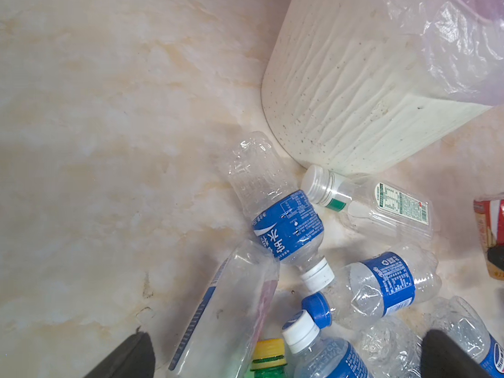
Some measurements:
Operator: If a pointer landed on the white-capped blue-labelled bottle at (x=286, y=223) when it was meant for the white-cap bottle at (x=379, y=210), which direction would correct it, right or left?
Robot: Right
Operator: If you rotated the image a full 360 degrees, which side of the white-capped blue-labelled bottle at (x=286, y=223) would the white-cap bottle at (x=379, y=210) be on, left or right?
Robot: Right
